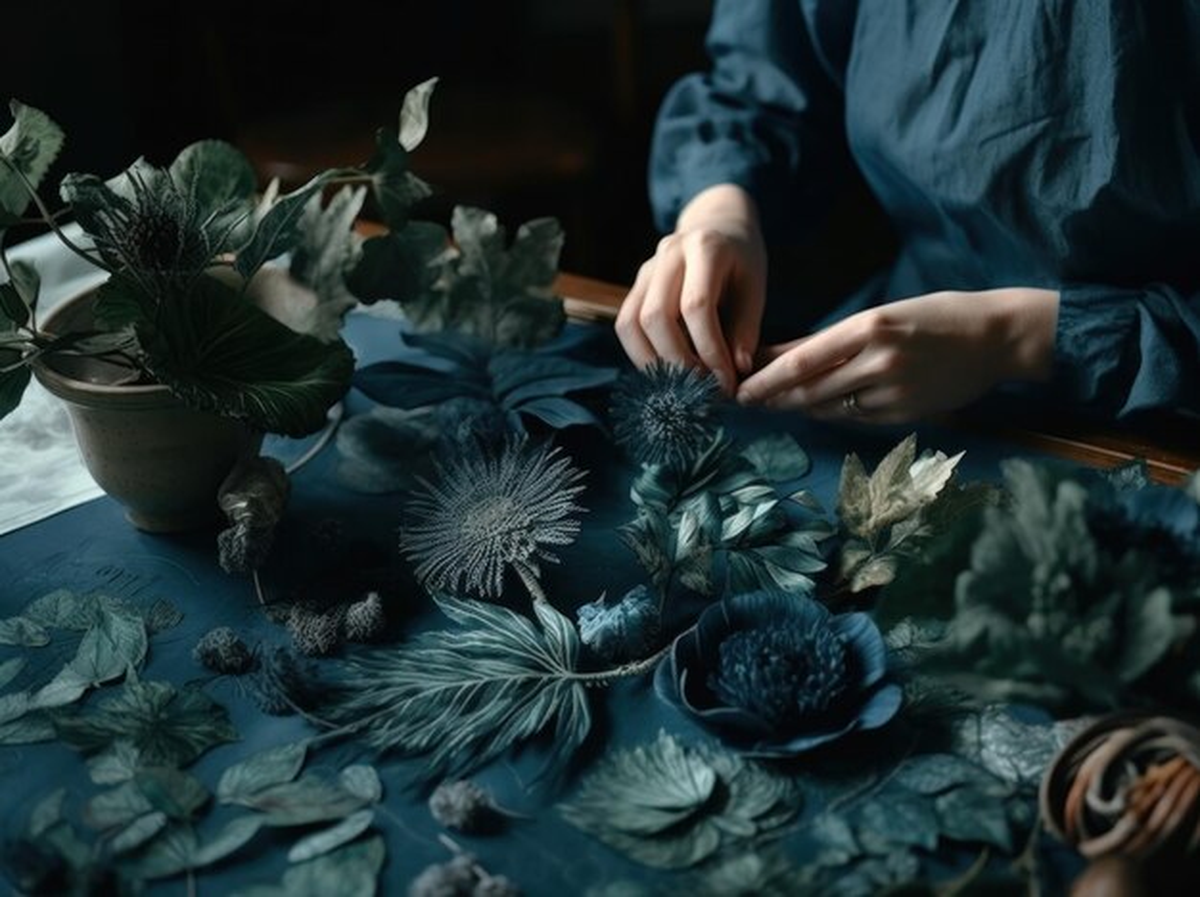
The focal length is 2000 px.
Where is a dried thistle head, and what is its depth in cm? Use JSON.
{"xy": [491, 518], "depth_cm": 113.5}
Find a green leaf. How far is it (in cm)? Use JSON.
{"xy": [472, 689], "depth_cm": 105.6}
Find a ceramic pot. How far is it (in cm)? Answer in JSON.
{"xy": [142, 436], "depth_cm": 115.0}
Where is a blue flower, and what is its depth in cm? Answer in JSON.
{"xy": [779, 673], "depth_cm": 100.8}
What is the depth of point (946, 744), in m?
1.013
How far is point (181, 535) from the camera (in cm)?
119.4
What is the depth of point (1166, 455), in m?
1.218
